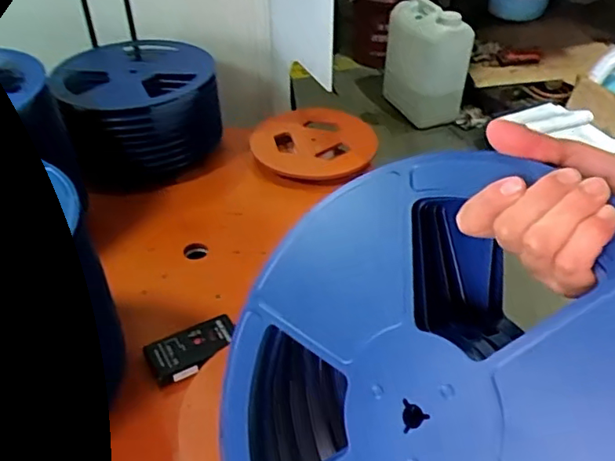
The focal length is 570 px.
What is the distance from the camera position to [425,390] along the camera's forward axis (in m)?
0.339

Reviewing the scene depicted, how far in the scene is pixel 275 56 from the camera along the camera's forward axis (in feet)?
4.326

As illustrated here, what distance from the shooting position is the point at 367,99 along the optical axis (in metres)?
2.198

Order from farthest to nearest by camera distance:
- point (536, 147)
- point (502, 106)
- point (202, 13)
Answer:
point (502, 106) → point (202, 13) → point (536, 147)

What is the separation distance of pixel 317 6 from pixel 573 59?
1299 mm

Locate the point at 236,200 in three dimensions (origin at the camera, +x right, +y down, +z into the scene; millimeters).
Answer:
(-134, -57, 1084)

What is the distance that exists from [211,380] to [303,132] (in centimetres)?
63.9

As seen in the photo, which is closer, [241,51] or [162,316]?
[162,316]

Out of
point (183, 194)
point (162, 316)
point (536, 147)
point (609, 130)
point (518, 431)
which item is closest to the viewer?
point (518, 431)

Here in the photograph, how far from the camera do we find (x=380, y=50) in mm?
2273

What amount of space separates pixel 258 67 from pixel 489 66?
1084 millimetres

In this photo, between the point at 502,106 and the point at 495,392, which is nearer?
the point at 495,392

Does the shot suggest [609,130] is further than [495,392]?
Yes

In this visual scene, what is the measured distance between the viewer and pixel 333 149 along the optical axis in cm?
115.5

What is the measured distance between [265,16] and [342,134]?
12.03 inches

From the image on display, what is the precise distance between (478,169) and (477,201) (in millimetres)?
22

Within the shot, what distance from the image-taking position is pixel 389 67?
6.712 feet

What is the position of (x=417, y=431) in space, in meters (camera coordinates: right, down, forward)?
(0.065, 0.118, 0.336)

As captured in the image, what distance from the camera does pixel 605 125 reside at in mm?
1854

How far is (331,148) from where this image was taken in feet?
3.780

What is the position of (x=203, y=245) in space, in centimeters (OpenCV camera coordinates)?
(-17.9, 2.5, 98.7)

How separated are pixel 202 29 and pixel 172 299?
0.671m

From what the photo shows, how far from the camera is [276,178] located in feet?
3.674
